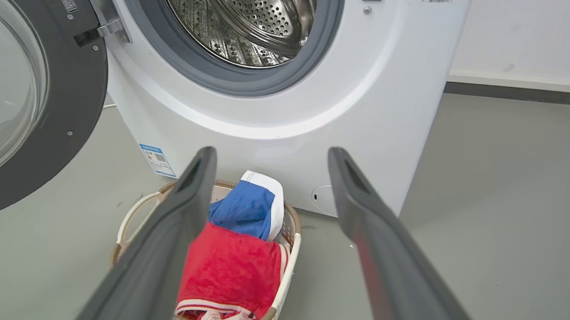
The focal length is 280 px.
**Find the distance between the machine located at (389, 79) and the camera. I need it in cm. Number only.**
36.1

**Find the distance between the point at (318, 275) and the camera. I need it in cm. Number only.**
58.3

**Please compare the point at (404, 150) and the point at (555, 35) and say which is nearer to the camera.**
point at (404, 150)

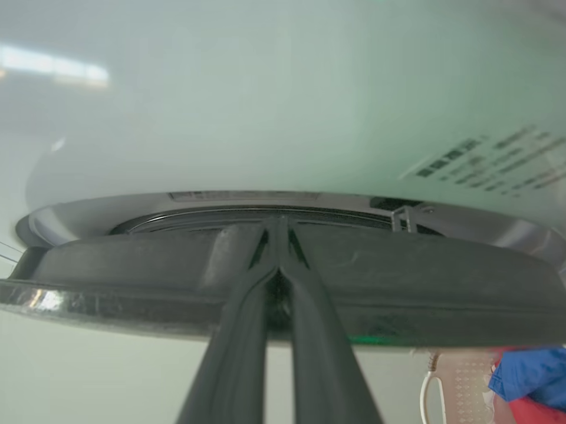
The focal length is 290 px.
**Find the distance between the point at (401, 20) and the camera. I need it in cm. Number only.**
5.5

**Find the distance between the point at (524, 382) and the camera. I need it in cm. Number only.**
37.5

**Please compare the point at (429, 374) and the point at (530, 374) and say which is nearer to the camera.**
point at (530, 374)

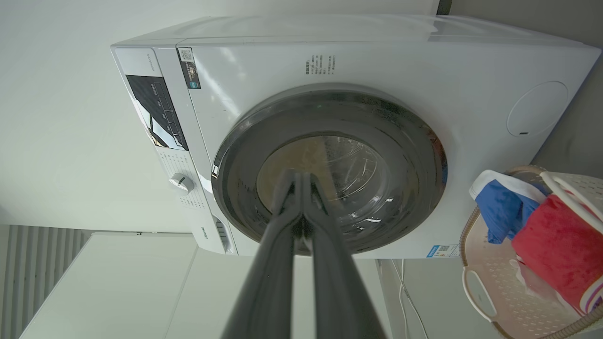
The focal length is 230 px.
**Find the distance between the small brand word located at (203, 232) and the camera. I need it in cm. Number only.**
67.8

**Find the distance between the point at (137, 43) and the camera. I need it in cm. Number only.**
38.5

**Please compare the point at (71, 98) and the point at (532, 113) and say which is nearer to the camera.**
point at (532, 113)

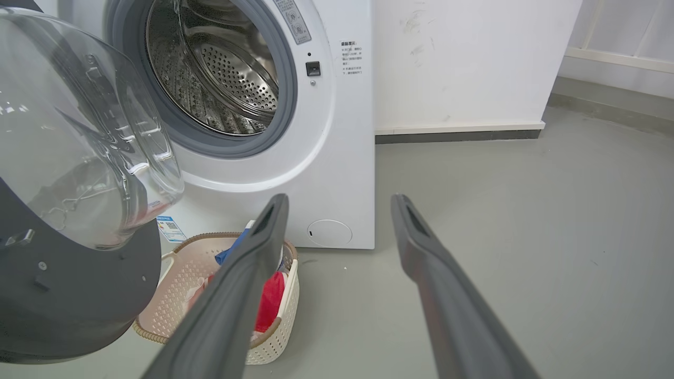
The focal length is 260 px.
**Find the distance between the cream basket located at (174, 298) and the camera. I need it in cm. Number only.**
56.6

**Find the distance between the point at (360, 163) and the camera. I need it in cm. Number only.**
50.9

**Please compare the point at (442, 223) and the point at (232, 292) and say which is nearer to the camera.**
point at (232, 292)

